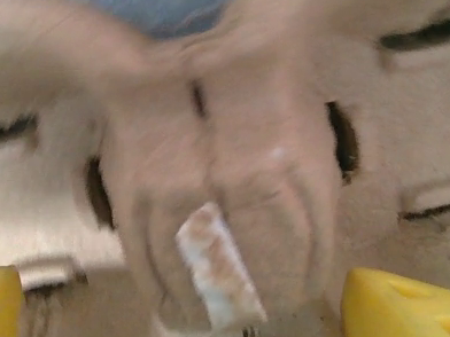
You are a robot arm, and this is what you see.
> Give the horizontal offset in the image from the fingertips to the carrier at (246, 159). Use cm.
right by 1.1 cm
